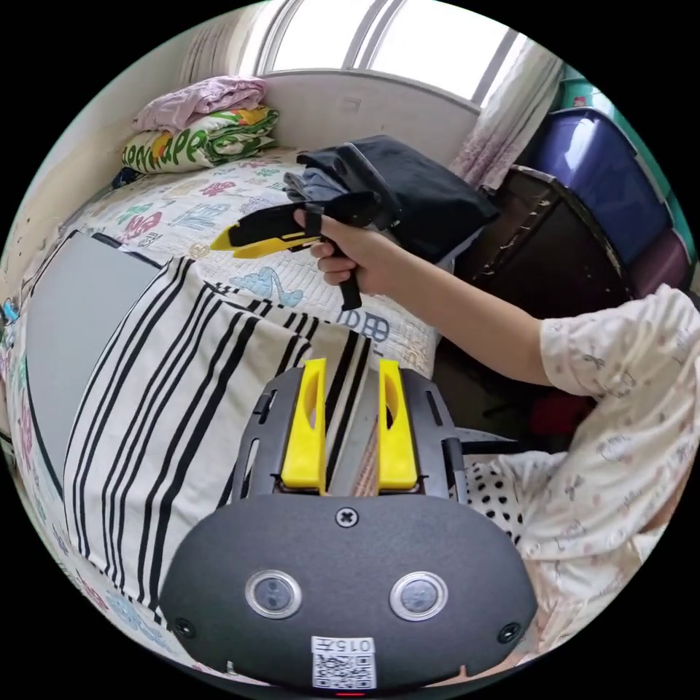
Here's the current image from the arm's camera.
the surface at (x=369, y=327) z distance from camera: 0.394 meters
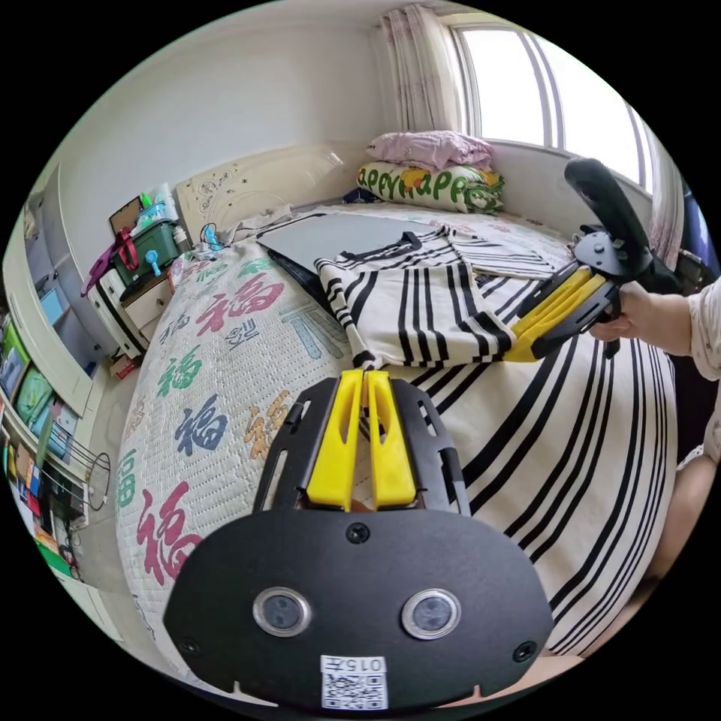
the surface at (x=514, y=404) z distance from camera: 0.204 meters
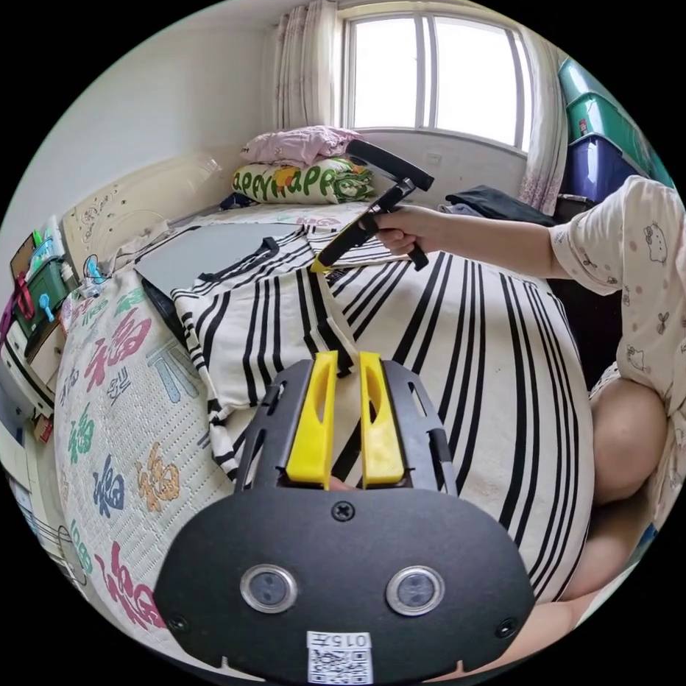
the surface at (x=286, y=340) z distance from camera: 0.304 meters
